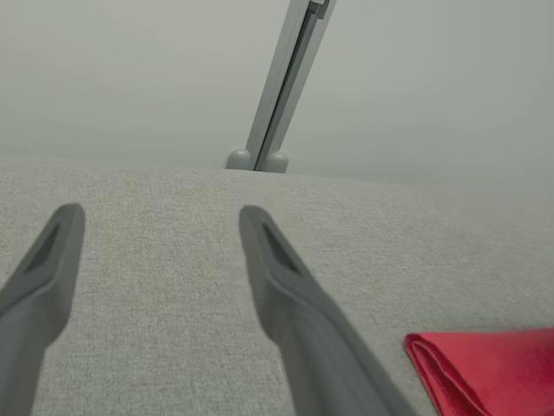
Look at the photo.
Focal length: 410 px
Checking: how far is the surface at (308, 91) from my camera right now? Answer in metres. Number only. 0.692
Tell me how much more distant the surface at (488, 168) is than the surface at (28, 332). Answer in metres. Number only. 0.852
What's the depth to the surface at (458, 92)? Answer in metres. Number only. 0.780
